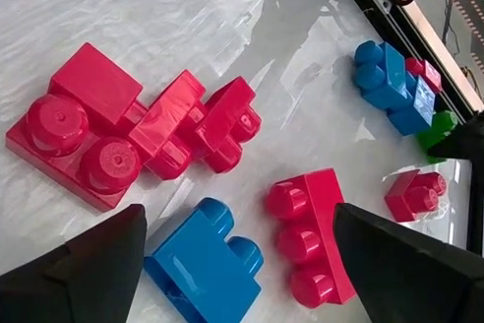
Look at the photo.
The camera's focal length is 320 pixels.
Putting the blue block located at (x=207, y=264) into the spot the red three-stud block located at (x=316, y=240) currently occupies means moving it which way in the image, right or left?
A. right B. left
A

From the camera's view, the red three-stud block located at (x=316, y=240) is not on which side of the blue block located at (x=207, y=264): right or left?
A. left B. right
A

